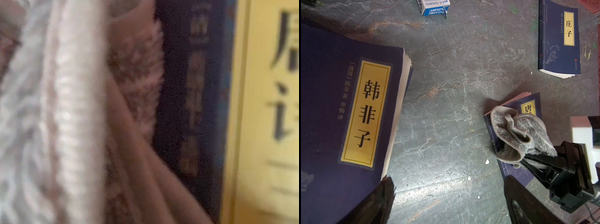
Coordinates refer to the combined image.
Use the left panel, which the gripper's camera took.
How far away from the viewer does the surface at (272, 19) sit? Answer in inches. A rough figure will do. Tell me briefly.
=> 4 in, roughly.
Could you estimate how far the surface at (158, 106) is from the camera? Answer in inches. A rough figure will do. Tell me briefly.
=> Roughly 4 in.
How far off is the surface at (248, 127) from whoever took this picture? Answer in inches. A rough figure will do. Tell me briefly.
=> 4 in from the camera.
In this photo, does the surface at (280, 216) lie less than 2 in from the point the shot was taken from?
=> no
